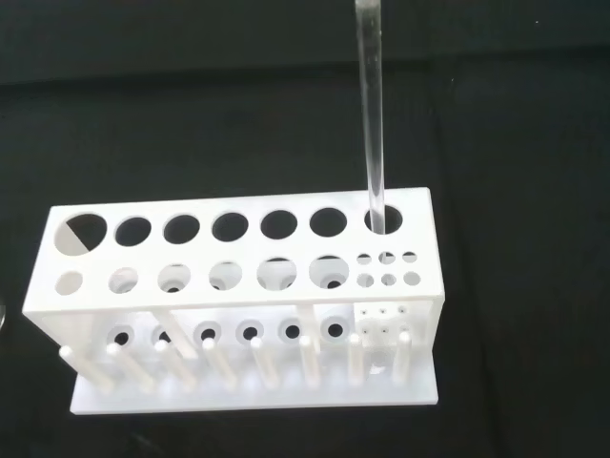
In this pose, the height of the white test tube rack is 9 cm.
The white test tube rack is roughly 13 cm across.
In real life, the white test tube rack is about 22 cm long.
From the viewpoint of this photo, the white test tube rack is 31 cm away.
